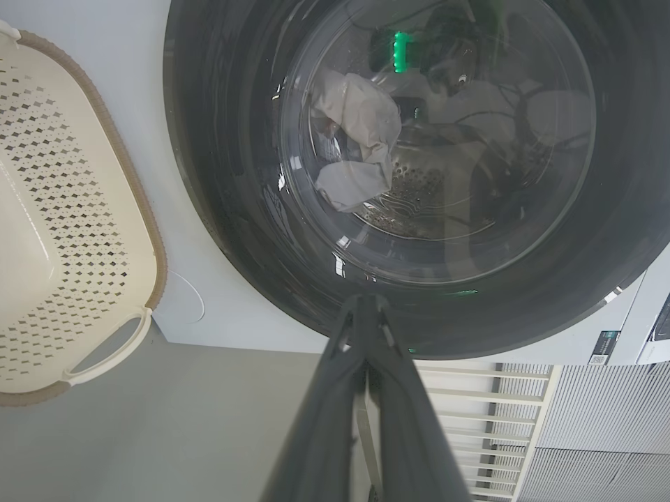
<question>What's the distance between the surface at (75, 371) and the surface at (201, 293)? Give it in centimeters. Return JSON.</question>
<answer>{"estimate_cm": 16.8}</answer>
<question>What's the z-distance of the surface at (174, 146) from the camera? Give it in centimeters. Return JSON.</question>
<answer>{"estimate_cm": 33.0}</answer>
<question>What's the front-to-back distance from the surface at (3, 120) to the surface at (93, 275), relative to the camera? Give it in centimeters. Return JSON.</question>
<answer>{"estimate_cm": 6.6}</answer>
